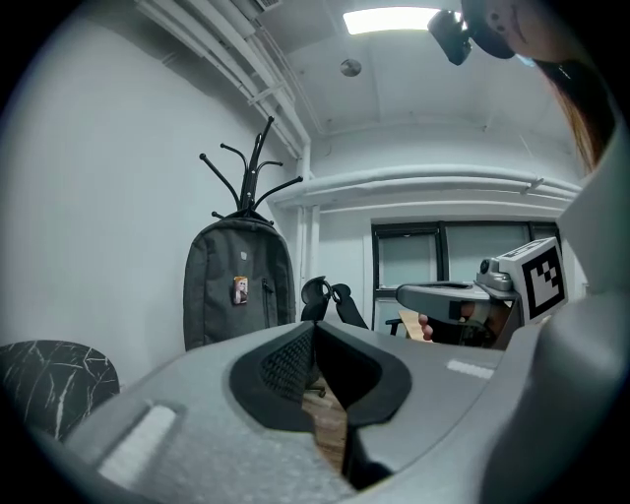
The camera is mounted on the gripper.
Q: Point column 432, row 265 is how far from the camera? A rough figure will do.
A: 163 cm
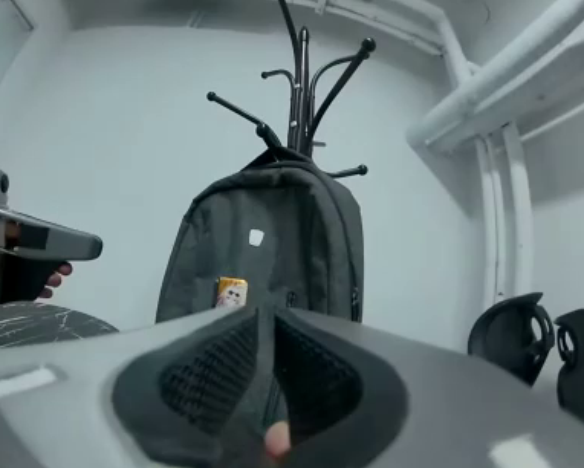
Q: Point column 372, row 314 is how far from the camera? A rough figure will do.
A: 119 cm
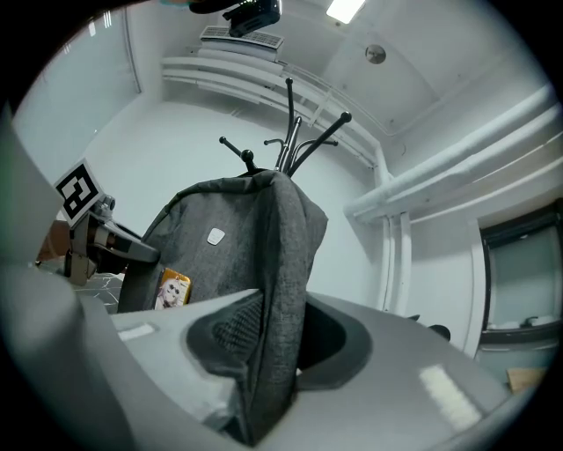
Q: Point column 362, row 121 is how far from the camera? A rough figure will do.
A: 126 cm
